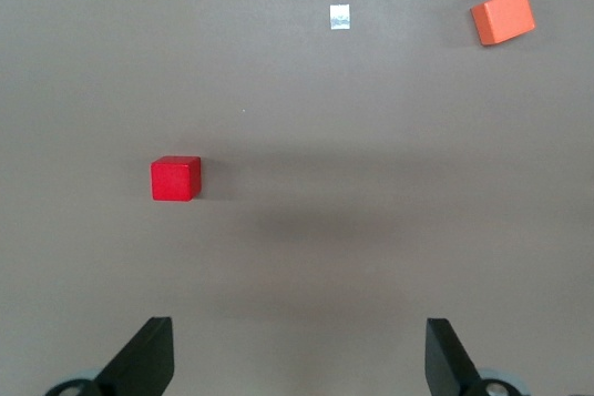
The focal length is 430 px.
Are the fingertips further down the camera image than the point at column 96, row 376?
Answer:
No
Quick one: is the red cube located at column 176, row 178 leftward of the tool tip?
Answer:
Yes
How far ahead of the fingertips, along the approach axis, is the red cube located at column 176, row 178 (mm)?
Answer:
374 millimeters
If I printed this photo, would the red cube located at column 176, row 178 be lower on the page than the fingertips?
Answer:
No
